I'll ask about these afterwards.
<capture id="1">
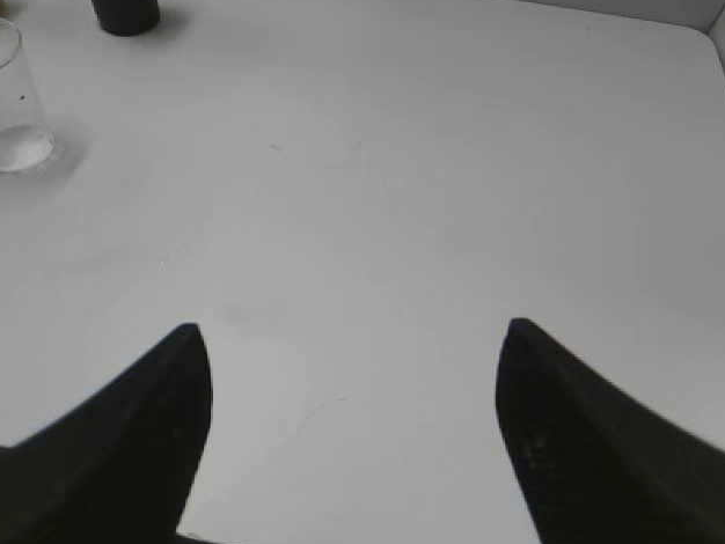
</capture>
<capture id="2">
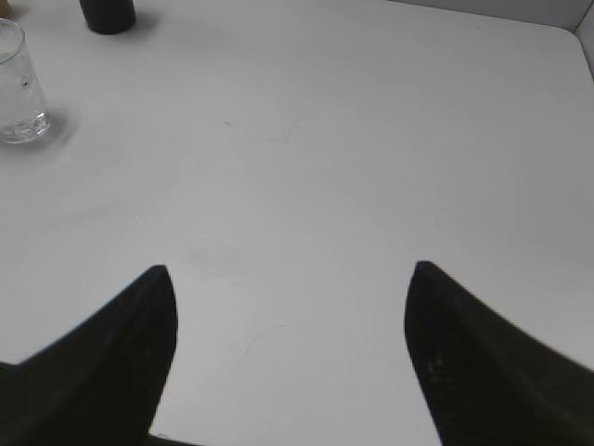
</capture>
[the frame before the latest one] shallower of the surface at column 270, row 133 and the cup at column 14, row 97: the cup at column 14, row 97
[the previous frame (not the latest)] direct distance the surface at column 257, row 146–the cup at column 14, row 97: 17.1 centimetres
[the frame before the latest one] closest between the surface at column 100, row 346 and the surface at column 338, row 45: the surface at column 100, row 346
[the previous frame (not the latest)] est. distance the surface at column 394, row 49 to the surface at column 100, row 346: 38.2 centimetres
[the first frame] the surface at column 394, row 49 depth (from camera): 55.2 centimetres
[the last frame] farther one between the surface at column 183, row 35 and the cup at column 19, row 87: the surface at column 183, row 35
